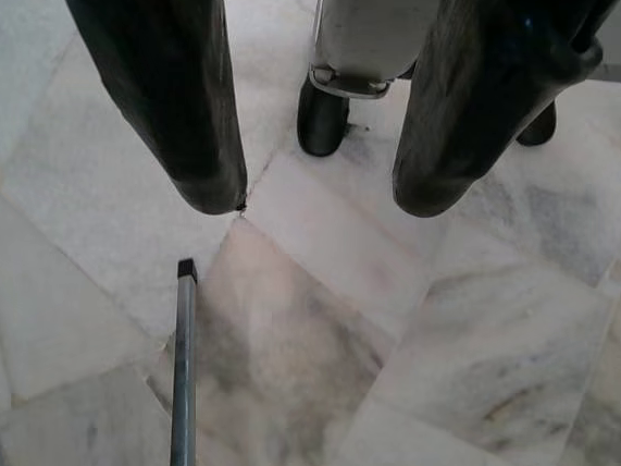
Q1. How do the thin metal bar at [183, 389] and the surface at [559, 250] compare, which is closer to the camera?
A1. The thin metal bar at [183, 389].

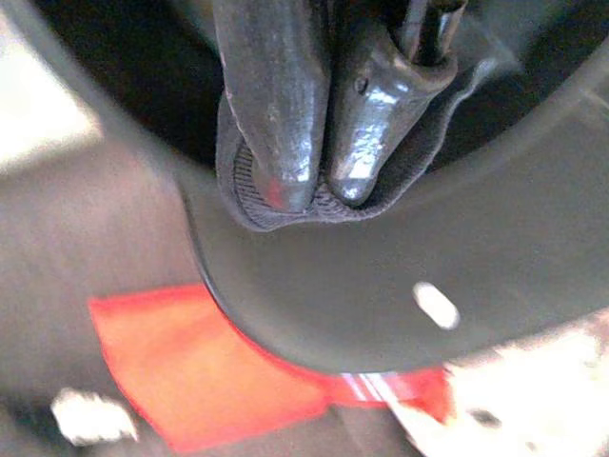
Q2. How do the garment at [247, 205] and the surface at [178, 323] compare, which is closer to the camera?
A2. The garment at [247, 205].

